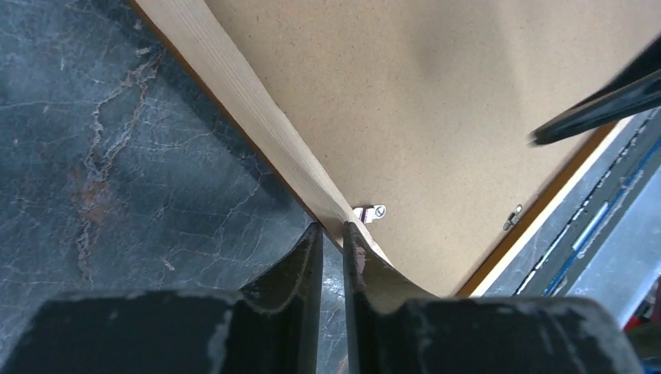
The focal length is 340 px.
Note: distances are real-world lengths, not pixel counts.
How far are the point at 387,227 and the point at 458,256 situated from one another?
7.9cm

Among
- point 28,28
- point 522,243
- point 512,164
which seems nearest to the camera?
point 28,28

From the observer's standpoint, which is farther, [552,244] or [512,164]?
[552,244]

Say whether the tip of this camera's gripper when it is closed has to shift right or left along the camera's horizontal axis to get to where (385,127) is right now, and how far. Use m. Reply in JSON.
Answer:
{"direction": "right", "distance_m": 0.025}

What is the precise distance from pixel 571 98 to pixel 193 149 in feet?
0.830

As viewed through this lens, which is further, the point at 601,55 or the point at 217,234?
the point at 601,55

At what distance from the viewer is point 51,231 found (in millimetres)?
107

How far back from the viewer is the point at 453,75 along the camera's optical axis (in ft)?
0.550

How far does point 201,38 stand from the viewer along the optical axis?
0.311 feet

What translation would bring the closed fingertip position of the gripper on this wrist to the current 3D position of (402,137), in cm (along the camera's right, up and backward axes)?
(3.5, 4.3, -1.5)

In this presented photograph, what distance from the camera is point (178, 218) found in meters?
0.128

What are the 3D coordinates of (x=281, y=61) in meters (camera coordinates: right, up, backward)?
(-0.019, 0.045, -0.120)

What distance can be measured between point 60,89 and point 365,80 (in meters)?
0.104

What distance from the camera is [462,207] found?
0.695 feet

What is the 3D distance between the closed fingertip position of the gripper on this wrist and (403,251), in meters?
0.064

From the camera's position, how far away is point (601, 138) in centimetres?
27.3

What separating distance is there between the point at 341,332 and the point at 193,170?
0.137 meters

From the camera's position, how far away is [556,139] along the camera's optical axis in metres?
0.107

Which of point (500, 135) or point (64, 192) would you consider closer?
point (64, 192)

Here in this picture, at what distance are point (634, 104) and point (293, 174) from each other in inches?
4.13

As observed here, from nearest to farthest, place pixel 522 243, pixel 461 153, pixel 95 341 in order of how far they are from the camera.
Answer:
pixel 95 341, pixel 461 153, pixel 522 243

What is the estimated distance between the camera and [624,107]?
3.60 inches

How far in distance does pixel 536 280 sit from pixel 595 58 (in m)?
0.224

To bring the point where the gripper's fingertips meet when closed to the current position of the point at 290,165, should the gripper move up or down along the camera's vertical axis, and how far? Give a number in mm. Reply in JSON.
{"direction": "up", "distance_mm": 27}

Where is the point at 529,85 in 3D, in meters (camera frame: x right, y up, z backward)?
(0.119, 0.063, -0.205)

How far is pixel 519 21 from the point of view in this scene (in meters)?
0.180

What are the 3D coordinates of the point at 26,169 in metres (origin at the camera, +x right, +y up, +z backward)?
(-0.092, 0.006, -0.099)
